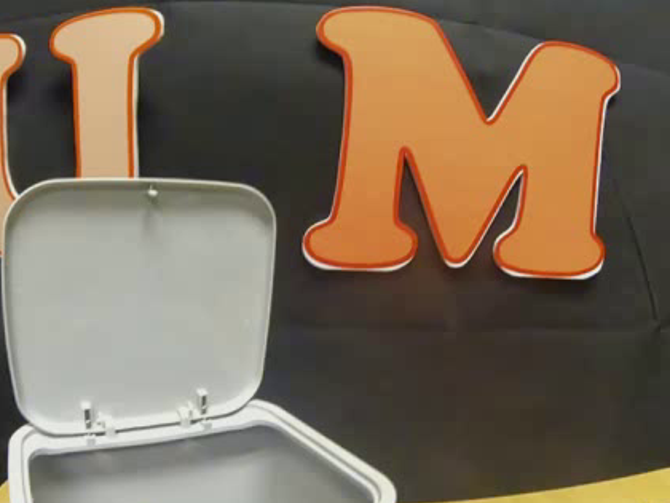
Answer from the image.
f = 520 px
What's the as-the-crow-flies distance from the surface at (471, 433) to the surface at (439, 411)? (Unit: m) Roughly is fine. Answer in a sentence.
I get 0.07 m.
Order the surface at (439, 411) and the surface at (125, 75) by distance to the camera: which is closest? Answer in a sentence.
The surface at (125, 75) is nearer.
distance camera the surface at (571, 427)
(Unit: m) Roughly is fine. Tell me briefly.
Approximately 0.65 m.
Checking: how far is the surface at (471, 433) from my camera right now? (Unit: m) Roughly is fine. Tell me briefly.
About 0.63 m from the camera.
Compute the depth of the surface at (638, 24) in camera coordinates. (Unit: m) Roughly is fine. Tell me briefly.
Looks like 0.54 m.
